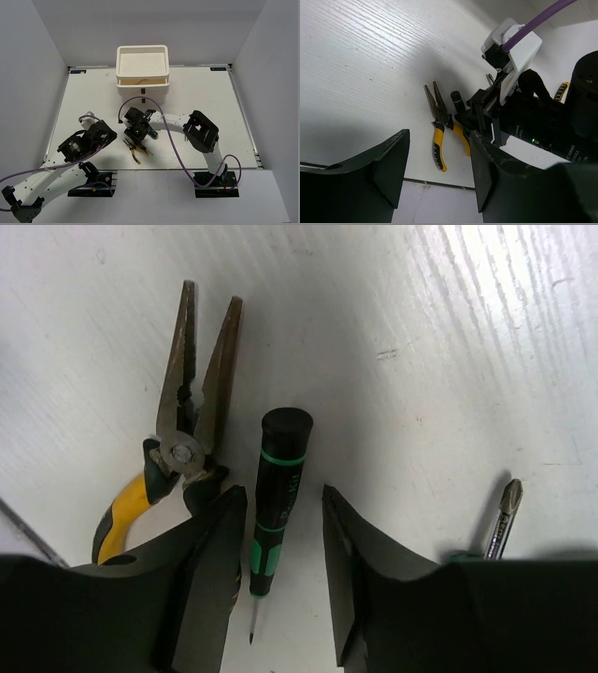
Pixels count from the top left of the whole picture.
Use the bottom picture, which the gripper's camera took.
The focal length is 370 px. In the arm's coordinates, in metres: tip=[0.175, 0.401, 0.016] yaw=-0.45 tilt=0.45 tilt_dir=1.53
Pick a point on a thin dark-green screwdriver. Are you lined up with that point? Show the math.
Thin dark-green screwdriver: pixel (275, 495)
Going straight down, the gripper lands at: (283, 494)
Gap right in the image ~ -0.001 m
Gap up in the image ~ 0.009 m
Image right, in the arm's axes = (cos(yaw), sin(yaw)) = (cos(-0.45), sin(-0.45)) = (0.900, -0.435)
Image up, in the arm's axes = (-sin(yaw), cos(yaw)) = (0.435, 0.900)
Move = gap right * image right + gap up * image up = -0.001 * (0.900, -0.435) + 0.009 * (0.435, 0.900) = (0.003, 0.009) m
Goal = tip + move = (0.175, 0.401) + (0.003, 0.009) = (0.178, 0.410) m
Distance to move = sqrt(0.003**2 + 0.009**2) = 0.009 m
Lined up (within 0.02 m)? 0.009 < 0.02, so yes
